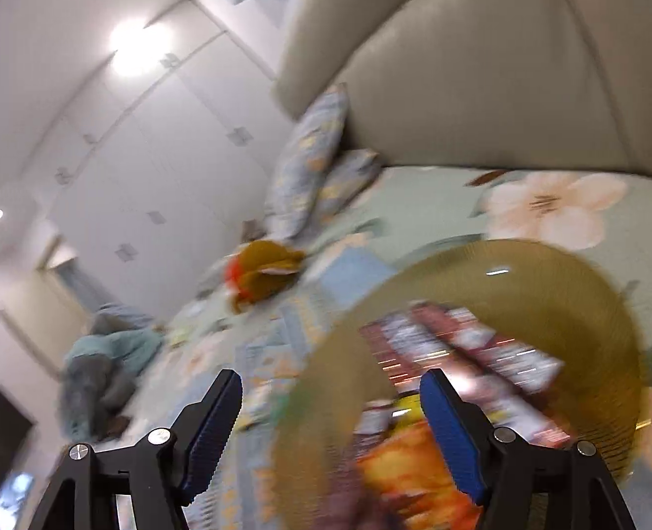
In terms of distance from the camera, does the bowl at [587, 300] exceed pixel [254, 207]? True or false?
False
How far away does pixel [205, 475] sit from the point where this was shot? Roughly is fine. Tell me briefly.
Approximately 7 centimeters.
Tell me which of pixel [426, 214] and pixel [217, 363] sits nearer to the lens. Tell me briefly.
Pixel [426, 214] sits closer.
Please tell me whether pixel [209, 168] or pixel [526, 337] is farther from the camera. Tell me briefly.
Probably pixel [209, 168].
Find the depth of pixel [81, 284]. Roughly is fine. Tell me briefly.
Depth: 300 centimeters.
